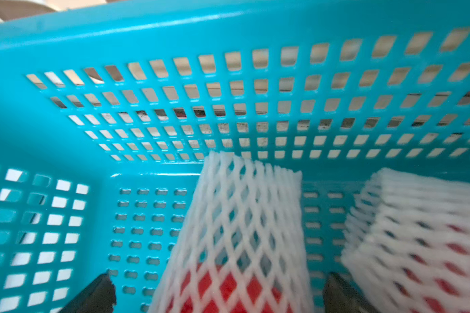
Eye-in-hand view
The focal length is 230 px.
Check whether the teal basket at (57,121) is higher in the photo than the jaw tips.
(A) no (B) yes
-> B
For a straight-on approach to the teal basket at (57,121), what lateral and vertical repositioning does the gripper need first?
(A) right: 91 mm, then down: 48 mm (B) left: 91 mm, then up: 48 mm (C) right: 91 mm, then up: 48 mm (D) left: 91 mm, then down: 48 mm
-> B
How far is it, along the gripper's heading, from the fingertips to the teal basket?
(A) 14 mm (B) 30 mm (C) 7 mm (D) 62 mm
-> D
